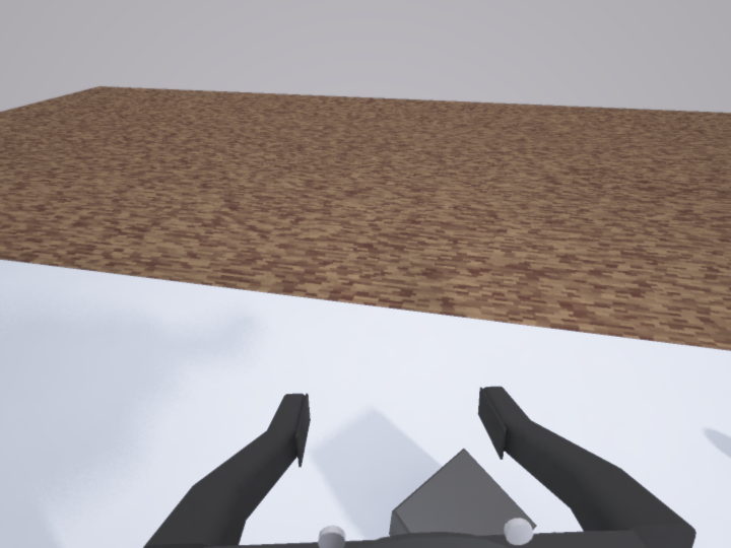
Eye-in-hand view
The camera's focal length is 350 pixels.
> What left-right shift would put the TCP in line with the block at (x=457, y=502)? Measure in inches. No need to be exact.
1 inch to the right
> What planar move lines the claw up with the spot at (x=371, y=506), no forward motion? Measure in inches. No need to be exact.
0 inches to the left / 3 inches down
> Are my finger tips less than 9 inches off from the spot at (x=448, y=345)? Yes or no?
Yes
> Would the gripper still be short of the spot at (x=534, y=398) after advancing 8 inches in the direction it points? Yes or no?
No
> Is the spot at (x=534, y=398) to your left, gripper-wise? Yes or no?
No
